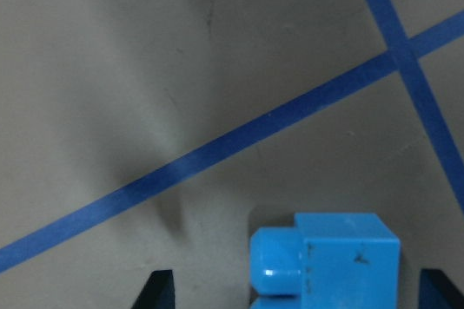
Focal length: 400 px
the blue block seen at <324, 273> alignment move from the gripper's centerline: Right by 1 centimetre / up by 0 centimetres
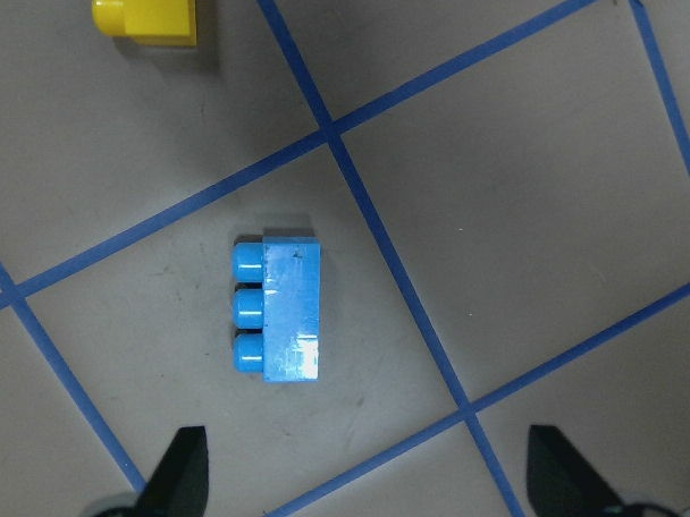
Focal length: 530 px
the yellow block seen at <151, 11> alignment move from the gripper's centerline: Left by 12 centimetres / up by 18 centimetres
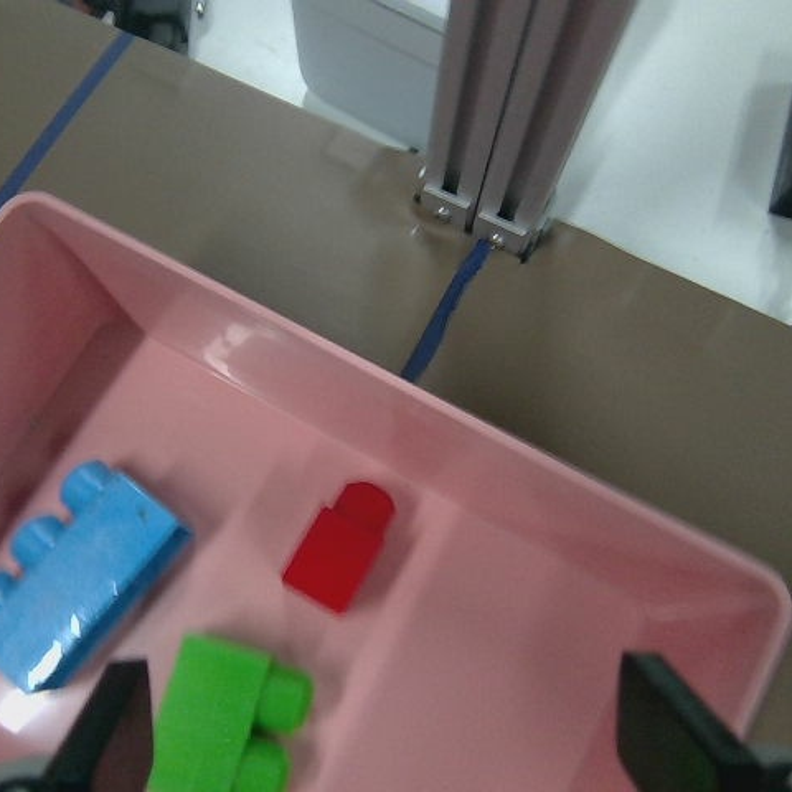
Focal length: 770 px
the box seen at <68, 347> alignment move from the gripper's centerline: Left by 14 centimetres / up by 6 centimetres
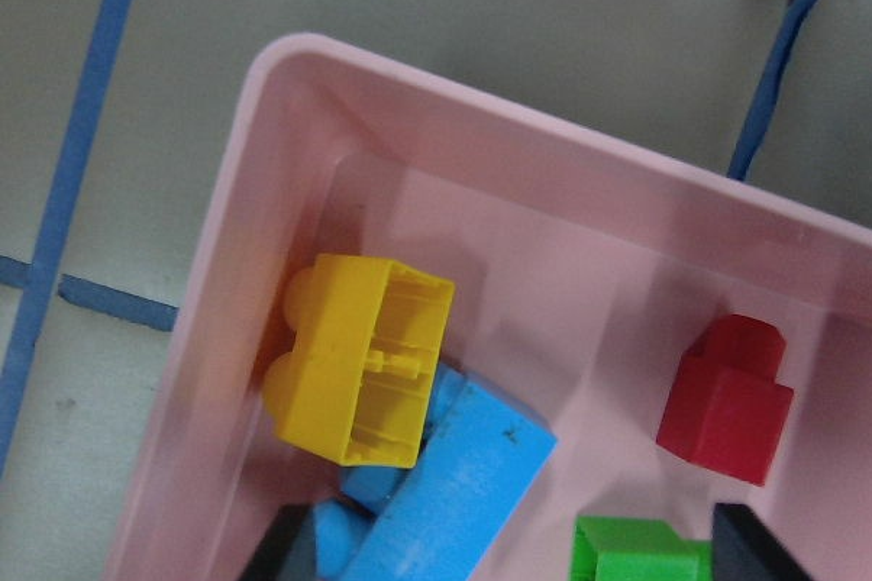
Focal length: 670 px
the box seen at <590, 249> alignment move from the gripper's centerline: Right by 4 centimetres / up by 5 centimetres
